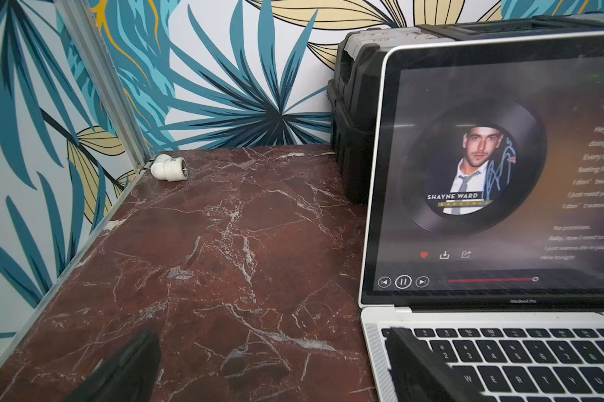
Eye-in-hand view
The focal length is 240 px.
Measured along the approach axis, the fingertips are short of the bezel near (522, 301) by 10 centimetres.
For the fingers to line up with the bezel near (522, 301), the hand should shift 23 centimetres right.
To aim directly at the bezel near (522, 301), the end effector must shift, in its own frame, down.
